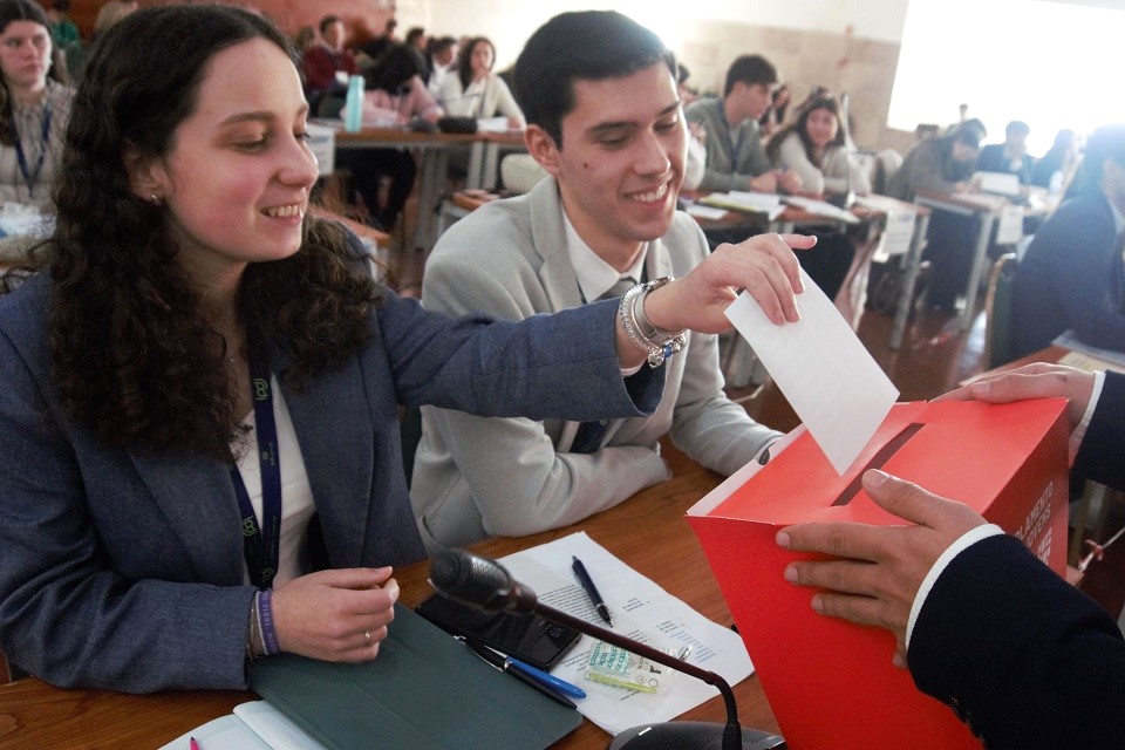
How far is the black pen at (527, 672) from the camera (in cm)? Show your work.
Opposite edges: (456, 637), (584, 695)
True span parallel to the image plane ~ 15.7 cm
Span in the image = sqrt((584 - 456)**2 + (695 - 637)**2) = 141 px
Focal length ~ 920 px
Depth = focal length * true span / span in the image = 920 * 15.7 / 141 = 102.4 cm
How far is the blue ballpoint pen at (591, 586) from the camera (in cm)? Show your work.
Opposite edges: (572, 558), (611, 625)
True span parallel to the image plane ~ 10.3 cm
Span in the image = sqrt((611 - 572)**2 + (625 - 558)**2) = 78 px
Depth = focal length * true span / span in the image = 920 * 10.3 / 78 = 121.5 cm
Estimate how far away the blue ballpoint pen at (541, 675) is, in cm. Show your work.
Opposite edges: (506, 658), (584, 698)
True span parallel to the image plane ~ 9.8 cm
Span in the image = sqrt((584 - 506)**2 + (698 - 658)**2) = 88 px
Depth = focal length * true span / span in the image = 920 * 9.8 / 88 = 102.5 cm
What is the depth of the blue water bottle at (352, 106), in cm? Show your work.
Opposite edges: (355, 74), (352, 132)
True span parallel to the image plane ~ 36.7 cm
Span in the image = sqrt((355 - 352)**2 + (132 - 74)**2) = 58 px
Depth = focal length * true span / span in the image = 920 * 36.7 / 58 = 582.1 cm
